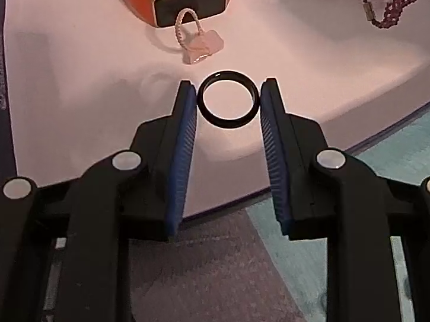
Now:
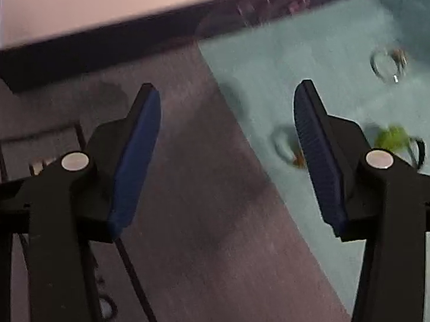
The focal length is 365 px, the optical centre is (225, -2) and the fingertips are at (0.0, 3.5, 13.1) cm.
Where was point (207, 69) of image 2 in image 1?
[257, 238]
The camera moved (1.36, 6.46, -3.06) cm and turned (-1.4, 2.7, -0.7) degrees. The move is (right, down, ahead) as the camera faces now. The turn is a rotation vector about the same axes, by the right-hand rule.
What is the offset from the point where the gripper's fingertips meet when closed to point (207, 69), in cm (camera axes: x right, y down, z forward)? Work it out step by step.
In image 1: (257, 238)
Lens distortion: too large to triangulate
Depth ≈ 16.3 cm
Right of the camera = (x - centre x) · depth / focal length = (207 - 225) · 16.3 / 365 = -0.8 cm
Down from the camera = (y - centre y) · depth / focal length = (69 - (-2)) · 16.3 / 365 = 3.2 cm
Offset = (right, down, depth) - fingertips = (-0.8, 3.2, 16.3) - (0.0, 3.5, 13.1) = (-0.8, -0.3, 3.2) cm
Between the fingers? no
